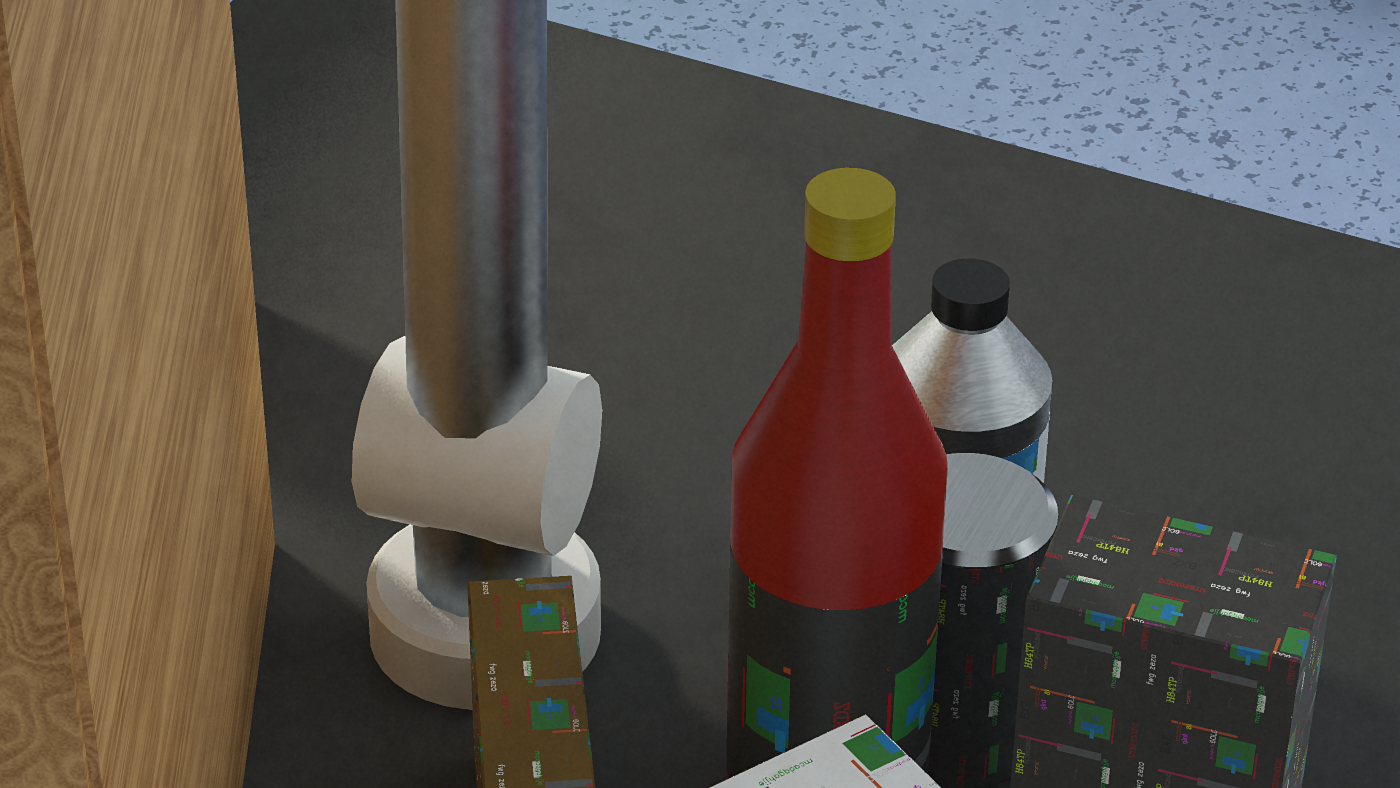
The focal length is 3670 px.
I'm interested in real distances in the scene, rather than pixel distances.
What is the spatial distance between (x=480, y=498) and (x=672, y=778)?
0.445ft

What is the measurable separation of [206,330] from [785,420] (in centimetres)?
21.3

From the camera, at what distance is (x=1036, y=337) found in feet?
5.438

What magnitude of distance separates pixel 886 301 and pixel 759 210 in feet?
1.635

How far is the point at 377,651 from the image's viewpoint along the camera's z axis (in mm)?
1472

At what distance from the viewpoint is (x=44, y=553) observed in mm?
1011

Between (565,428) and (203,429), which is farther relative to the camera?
(565,428)

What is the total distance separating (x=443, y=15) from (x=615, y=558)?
1.052 feet

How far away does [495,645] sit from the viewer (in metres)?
1.356

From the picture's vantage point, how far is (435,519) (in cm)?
141.8

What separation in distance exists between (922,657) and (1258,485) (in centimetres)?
30.7

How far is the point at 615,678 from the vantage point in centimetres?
147.7

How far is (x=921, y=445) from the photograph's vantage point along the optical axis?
1271 millimetres

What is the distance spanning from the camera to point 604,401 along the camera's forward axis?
161.8 centimetres

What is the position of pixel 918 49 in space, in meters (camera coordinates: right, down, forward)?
(0.190, -0.300, 3.203)

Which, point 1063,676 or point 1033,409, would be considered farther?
point 1033,409

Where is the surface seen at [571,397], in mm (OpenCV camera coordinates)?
(-49, 1, 1404)

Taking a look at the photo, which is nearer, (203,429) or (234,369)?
(203,429)

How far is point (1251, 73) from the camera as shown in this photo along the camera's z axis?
3.177 metres

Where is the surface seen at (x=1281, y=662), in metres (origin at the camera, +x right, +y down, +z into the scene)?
(0.199, 0.092, 1.259)

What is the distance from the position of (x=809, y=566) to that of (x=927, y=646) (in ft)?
0.235
